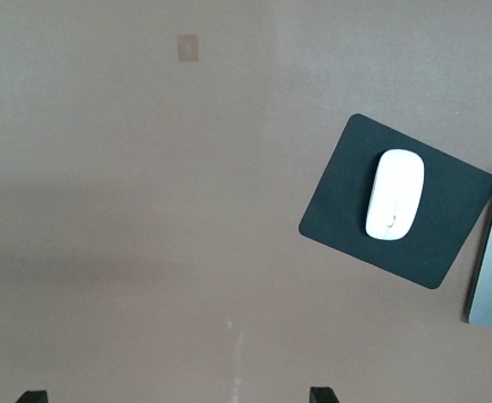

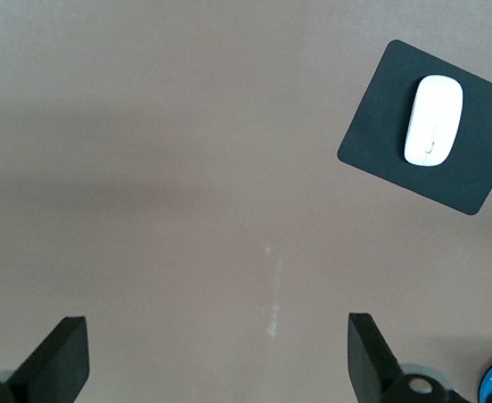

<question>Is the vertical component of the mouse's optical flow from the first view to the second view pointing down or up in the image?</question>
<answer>Up</answer>
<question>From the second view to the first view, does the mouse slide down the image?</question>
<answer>Yes</answer>
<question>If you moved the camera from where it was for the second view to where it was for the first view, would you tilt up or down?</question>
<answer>Up</answer>
